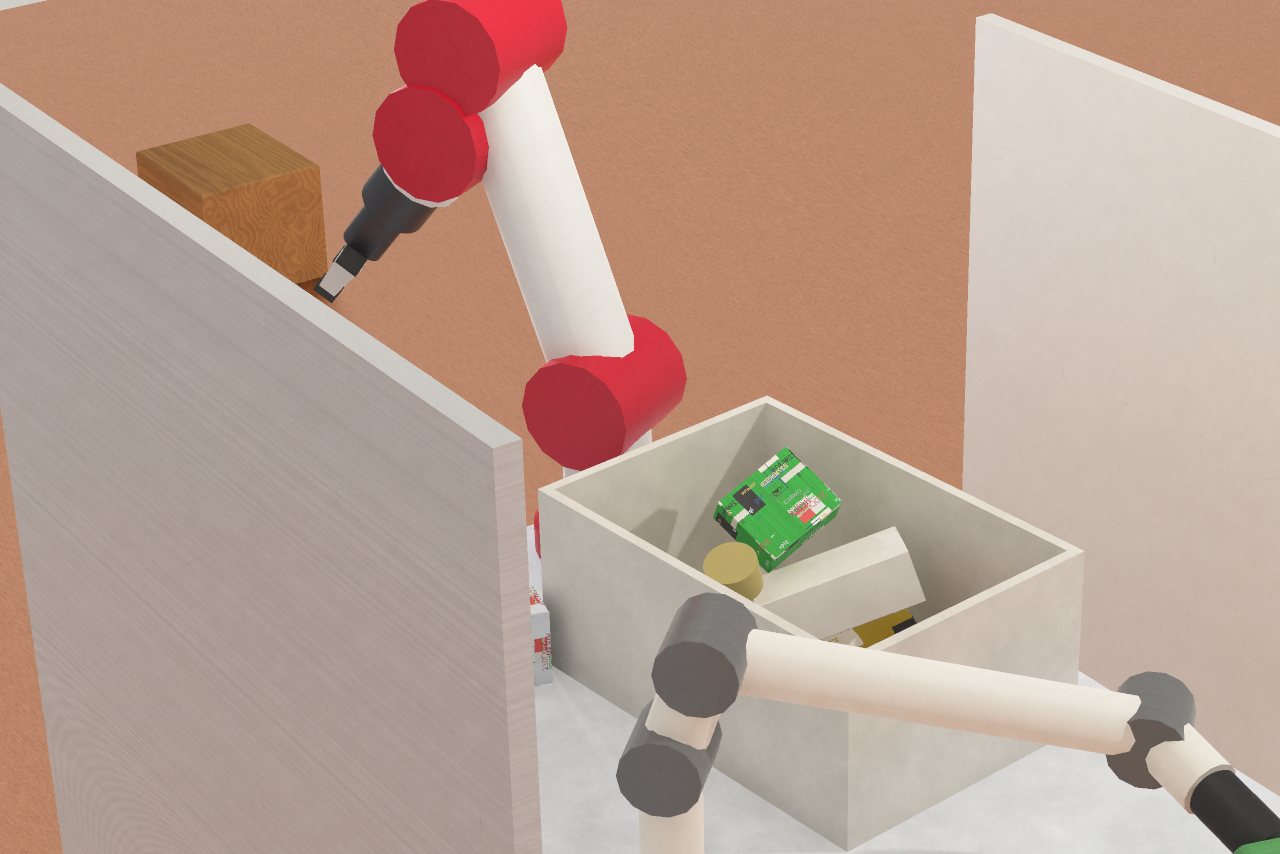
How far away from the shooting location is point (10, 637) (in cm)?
429.9

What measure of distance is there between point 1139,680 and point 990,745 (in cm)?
19.9

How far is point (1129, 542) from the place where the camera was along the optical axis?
288.0 centimetres

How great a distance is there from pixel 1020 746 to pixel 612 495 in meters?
0.410

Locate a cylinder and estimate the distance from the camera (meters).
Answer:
[735,568], 2.400 meters

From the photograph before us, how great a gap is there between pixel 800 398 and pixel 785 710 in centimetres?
268.3

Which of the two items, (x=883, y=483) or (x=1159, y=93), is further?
(x=1159, y=93)

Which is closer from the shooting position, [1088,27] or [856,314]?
[856,314]

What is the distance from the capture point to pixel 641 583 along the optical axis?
7.783 ft

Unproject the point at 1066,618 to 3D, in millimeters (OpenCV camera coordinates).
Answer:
(344, 155, 2349)

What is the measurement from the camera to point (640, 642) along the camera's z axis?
2401 millimetres

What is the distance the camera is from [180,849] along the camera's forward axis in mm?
2320

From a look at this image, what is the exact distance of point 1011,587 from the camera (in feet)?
7.503

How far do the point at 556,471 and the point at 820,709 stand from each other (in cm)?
250.7

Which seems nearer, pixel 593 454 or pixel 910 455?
pixel 593 454

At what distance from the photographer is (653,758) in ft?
6.639

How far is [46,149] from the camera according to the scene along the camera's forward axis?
213.2 centimetres

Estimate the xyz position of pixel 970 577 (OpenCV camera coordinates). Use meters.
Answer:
(0.277, 0.126, 2.440)
